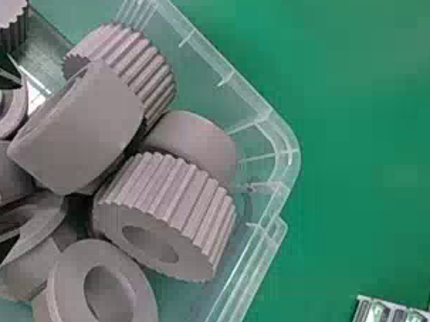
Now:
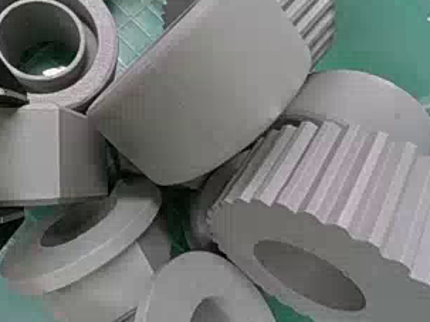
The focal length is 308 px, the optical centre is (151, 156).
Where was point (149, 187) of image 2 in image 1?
[59, 199]
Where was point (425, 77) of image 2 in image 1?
[226, 116]
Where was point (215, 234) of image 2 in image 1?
[99, 224]
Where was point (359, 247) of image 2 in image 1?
[161, 222]
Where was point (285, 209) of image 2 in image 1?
[127, 206]
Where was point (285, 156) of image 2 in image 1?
[130, 175]
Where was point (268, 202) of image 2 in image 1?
[119, 203]
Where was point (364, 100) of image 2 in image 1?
[190, 132]
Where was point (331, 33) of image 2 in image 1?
[171, 88]
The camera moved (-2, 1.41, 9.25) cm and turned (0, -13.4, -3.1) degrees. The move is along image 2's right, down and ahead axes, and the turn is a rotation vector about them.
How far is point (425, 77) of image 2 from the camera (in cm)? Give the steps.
Same point in image 1: (226, 116)
Lens distortion: small
With the camera's turn undone = (226, 116) rotated by (0, 13.4, 3.1) degrees = (311, 119)
Shift in x = 311 - 425 = -114 px
Pixels from centre = 311 - 151 = 160 px
Depth = (focal length · move right - pixels from centre · move ahead) / shift = (308 · (-2) - 160 · 9.25) / (-114) = (-616 - 1480) / (-114) = -2096 / (-114) = 18.4 cm
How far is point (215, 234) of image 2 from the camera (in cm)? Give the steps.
Same point in image 1: (99, 224)
Lens distortion: small
With the camera's turn undone = (99, 224) rotated by (0, 13.4, 3.1) degrees = (168, 222)
Shift in x = 168 - 215 = -47 px
Pixels from centre = 168 - 151 = 17 px
Depth = (focal length · move right - pixels from centre · move ahead) / shift = (308 · (-2) - 17 · 9.25) / (-47) = (-616 - 157.25) / (-47) = -773.25 / (-47) = 16.5 cm
